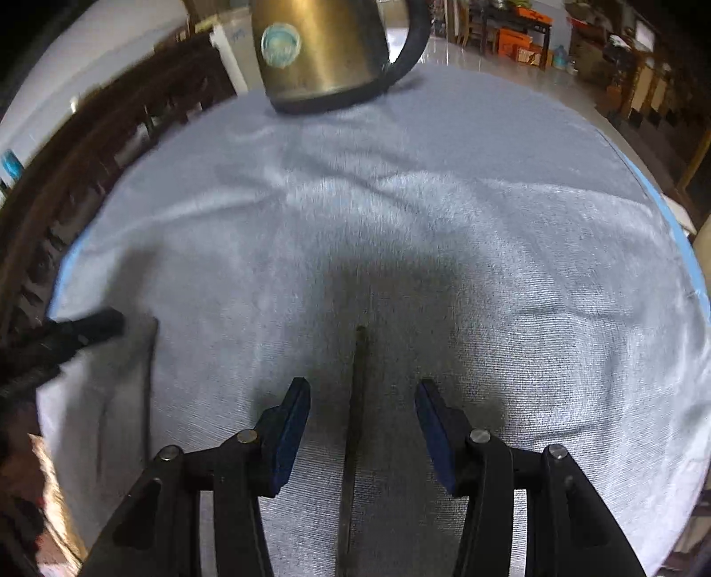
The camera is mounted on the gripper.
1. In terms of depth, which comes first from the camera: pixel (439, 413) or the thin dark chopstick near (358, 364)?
Pixel (439, 413).
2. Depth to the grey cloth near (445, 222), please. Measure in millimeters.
158mm.
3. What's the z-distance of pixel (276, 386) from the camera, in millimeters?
134mm.
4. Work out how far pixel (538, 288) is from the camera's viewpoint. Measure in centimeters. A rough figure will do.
13cm.
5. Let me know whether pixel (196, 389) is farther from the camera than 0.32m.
Nope.
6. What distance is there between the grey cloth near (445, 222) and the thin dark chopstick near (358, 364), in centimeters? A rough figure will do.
10cm.
